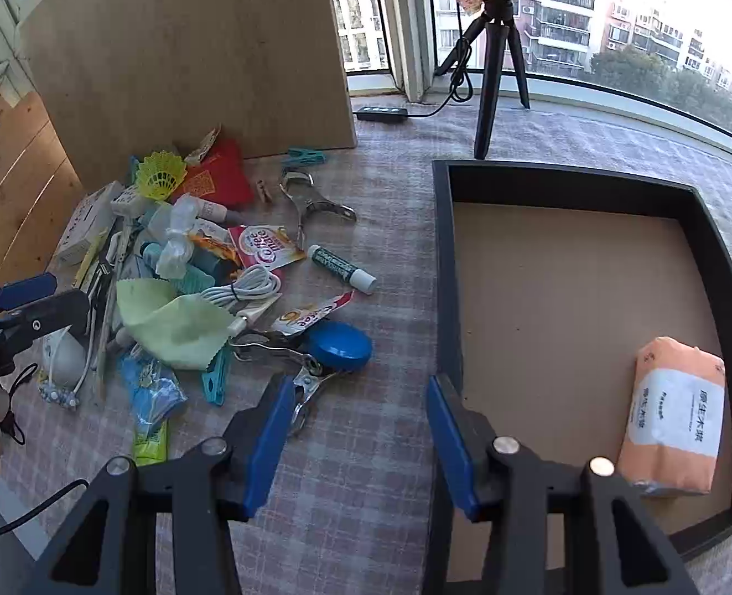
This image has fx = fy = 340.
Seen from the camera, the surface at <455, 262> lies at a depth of 23.4cm.
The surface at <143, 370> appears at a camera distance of 26.8cm.
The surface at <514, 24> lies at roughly 25.2cm from the camera.
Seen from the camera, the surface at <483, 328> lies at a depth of 25.6cm.
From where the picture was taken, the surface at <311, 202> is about 32.7cm away.
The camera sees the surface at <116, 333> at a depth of 29.0cm.
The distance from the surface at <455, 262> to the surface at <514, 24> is 28.7cm.
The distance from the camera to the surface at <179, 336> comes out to 27.0cm.
